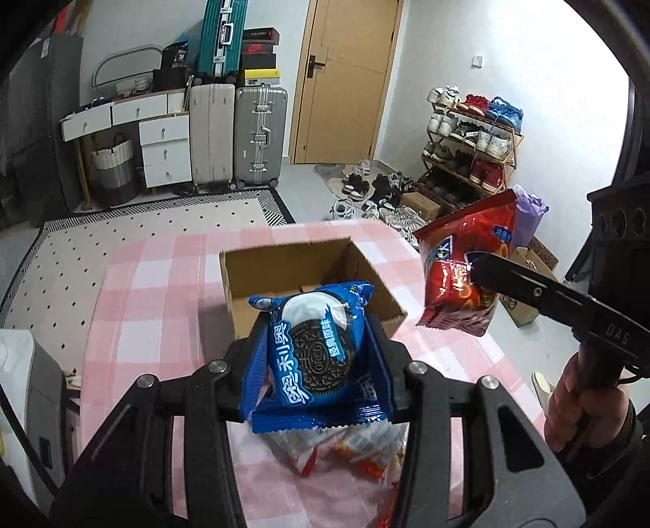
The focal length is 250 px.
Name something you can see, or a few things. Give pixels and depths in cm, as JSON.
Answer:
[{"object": "patterned rug", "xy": [122, 236], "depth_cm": 145.8}, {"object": "shoe rack", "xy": [471, 134], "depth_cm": 170.4}, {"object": "open cardboard box", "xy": [244, 276], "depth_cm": 50.4}, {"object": "pink checked cloth", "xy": [154, 293], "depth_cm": 48.6}, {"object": "door", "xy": [345, 77], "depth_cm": 271.4}, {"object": "blue Oreo packet", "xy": [315, 349], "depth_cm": 10.7}]

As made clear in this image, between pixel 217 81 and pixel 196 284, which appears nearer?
pixel 196 284

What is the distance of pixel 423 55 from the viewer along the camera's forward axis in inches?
90.70

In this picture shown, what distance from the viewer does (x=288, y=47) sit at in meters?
2.212

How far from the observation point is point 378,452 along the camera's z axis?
10.52 inches

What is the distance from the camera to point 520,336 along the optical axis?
1323 mm

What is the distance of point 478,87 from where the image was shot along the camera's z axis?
5.822 feet

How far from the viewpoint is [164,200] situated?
1.902 meters

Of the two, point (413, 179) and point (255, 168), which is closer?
point (255, 168)

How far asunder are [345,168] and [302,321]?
340.0 cm

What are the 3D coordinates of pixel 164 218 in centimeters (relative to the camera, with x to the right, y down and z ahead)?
(-121.4, -30.0, 168.4)

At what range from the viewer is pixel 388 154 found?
346.9 cm

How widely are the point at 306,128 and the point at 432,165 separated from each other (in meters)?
1.672

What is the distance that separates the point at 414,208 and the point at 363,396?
2357 mm

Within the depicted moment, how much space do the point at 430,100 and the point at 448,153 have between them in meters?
0.610

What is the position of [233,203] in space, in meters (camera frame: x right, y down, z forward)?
(-0.710, -0.439, 1.958)

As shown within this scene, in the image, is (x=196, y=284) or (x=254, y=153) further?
(x=254, y=153)

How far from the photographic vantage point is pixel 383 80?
2.881 m
